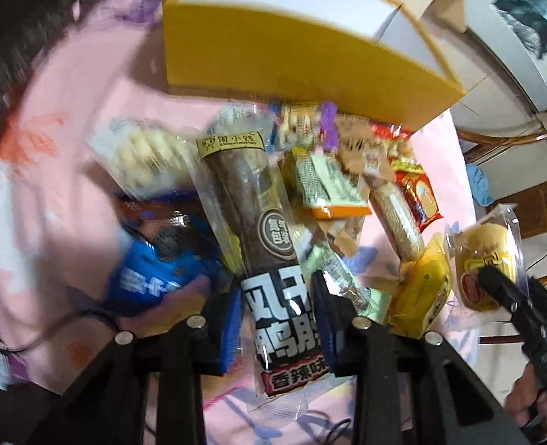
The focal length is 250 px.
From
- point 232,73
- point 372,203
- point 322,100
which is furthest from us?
point 372,203

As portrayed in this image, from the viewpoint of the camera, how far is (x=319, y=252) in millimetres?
212

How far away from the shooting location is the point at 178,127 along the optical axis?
22.6 centimetres

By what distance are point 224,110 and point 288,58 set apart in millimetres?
91

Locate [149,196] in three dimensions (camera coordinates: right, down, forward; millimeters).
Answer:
(-93, -19, 167)

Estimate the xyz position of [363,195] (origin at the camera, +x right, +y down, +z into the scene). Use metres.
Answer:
(0.084, -0.025, 0.216)

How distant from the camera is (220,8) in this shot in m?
0.129

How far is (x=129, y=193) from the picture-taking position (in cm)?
16.4

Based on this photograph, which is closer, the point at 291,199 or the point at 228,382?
the point at 228,382

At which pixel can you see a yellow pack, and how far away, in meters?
[421,291], 0.213 meters

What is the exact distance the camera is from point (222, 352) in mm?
69

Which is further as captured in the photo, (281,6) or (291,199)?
(281,6)

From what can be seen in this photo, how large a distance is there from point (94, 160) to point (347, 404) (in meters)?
0.366

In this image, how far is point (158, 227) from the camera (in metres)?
0.172

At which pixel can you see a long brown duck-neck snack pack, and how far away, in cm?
(255, 215), 11.9 cm

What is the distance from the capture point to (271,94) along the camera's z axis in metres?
0.235

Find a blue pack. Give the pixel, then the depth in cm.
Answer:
[150, 275], 16.2 cm

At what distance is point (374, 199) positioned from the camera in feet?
0.865

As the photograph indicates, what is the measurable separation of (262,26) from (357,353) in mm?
217

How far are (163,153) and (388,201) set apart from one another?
22.6 cm
